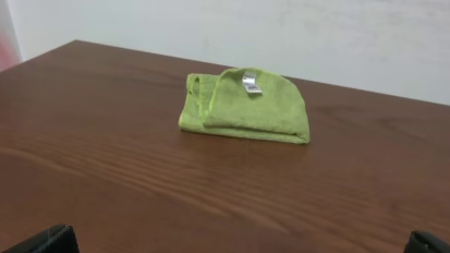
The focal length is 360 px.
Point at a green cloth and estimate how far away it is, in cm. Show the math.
Pixel: (227, 112)
Edges: (187, 97), (304, 109)
Apparent size = sqrt((304 - 187)**2 + (109 - 97)**2) = 118 px
Real size ~ 15.9 cm
Distance = focal length * real size / apparent size = 360 * 15.9 / 118 = 48.5 cm
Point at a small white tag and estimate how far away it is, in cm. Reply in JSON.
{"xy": [253, 88], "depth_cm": 49.0}
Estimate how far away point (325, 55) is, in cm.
63.2
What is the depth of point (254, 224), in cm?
33.2
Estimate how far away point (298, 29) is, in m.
0.627
